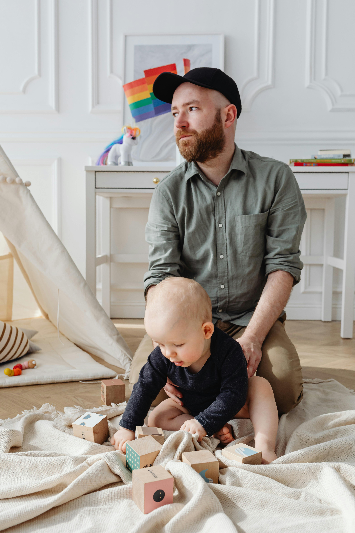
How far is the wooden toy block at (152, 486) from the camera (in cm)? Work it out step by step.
Endpoints: (148, 466), (148, 513)
Physical span ≈ 7.6 cm
Apparent span = 513 − 466 = 47 px
Focal length ≈ 440 px
Distance = focal length × physical span / apparent span = 440 × 7.6 / 47 = 71.1 cm
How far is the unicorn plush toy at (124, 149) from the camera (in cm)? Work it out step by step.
Endpoints: (128, 126), (119, 165)
Physical span ≈ 19.6 cm
Apparent span = √((128 − 119)² + (165 − 126)²) = 40 px
Distance = focal length × physical span / apparent span = 440 × 19.6 / 40 = 215.6 cm
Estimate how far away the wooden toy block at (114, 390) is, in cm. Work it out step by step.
Endpoints: (109, 379), (109, 405)
Physical span ≈ 7.4 cm
Apparent span = 405 − 379 = 26 px
Distance = focal length × physical span / apparent span = 440 × 7.4 / 26 = 125.2 cm
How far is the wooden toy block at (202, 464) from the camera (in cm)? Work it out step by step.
Endpoints: (182, 452), (217, 483)
Physical span ≈ 8.3 cm
Apparent span = √((217 − 182)² + (483 − 452)²) = 47 px
Distance = focal length × physical span / apparent span = 440 × 8.3 / 47 = 77.7 cm
